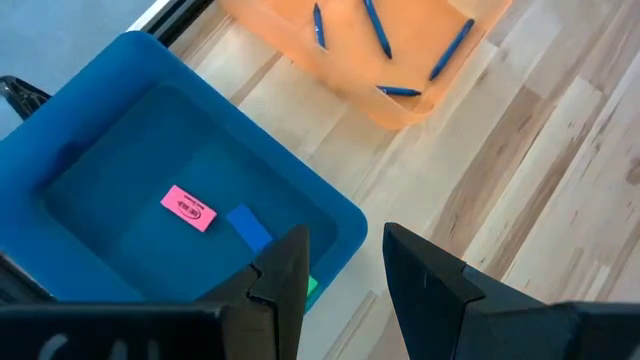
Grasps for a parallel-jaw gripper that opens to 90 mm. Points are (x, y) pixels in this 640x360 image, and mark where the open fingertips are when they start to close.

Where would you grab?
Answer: [[177, 227], [205, 190]]

